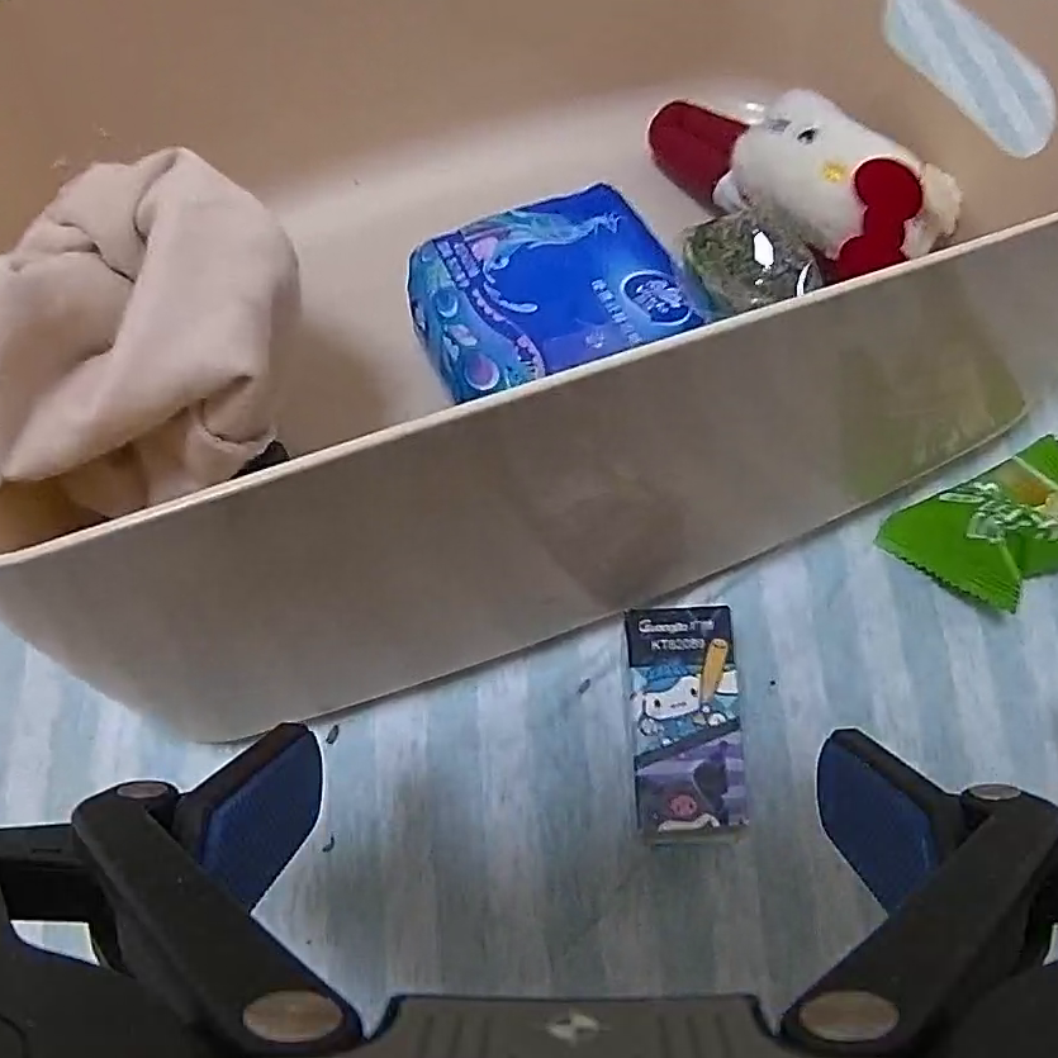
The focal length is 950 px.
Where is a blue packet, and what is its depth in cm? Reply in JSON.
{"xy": [559, 288], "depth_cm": 24.4}
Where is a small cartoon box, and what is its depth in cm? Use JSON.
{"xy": [688, 726], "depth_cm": 19.9}
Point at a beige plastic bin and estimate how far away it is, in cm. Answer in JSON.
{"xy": [446, 561], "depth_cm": 16.3}
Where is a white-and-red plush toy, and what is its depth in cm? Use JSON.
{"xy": [814, 175], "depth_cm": 26.3}
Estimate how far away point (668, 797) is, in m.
0.192
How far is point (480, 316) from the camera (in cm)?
23.9
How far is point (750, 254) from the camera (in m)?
0.257
